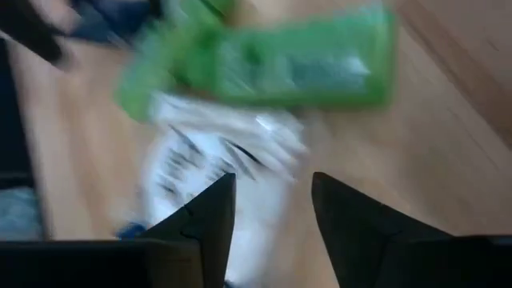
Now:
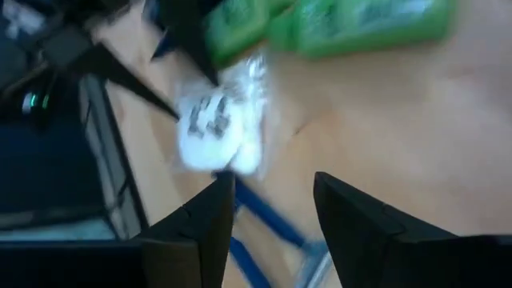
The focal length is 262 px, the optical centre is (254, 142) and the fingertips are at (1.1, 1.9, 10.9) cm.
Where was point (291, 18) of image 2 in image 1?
[212, 57]
